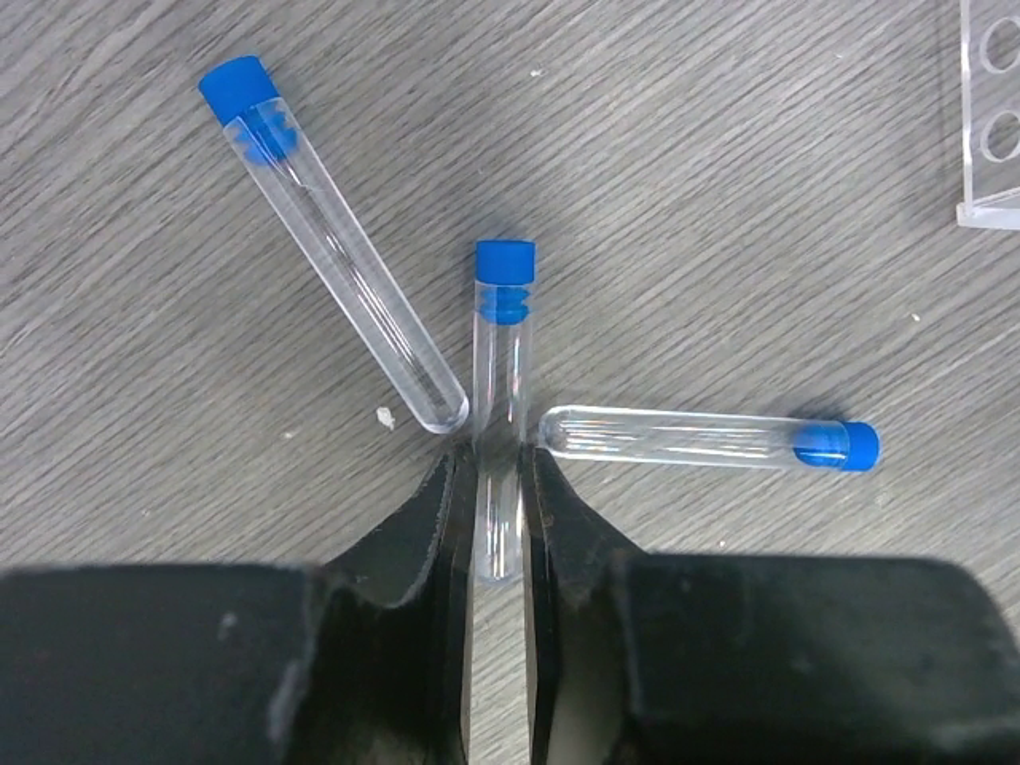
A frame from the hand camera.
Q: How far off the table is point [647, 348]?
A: 0.0 centimetres.
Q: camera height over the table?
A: 14.1 centimetres.
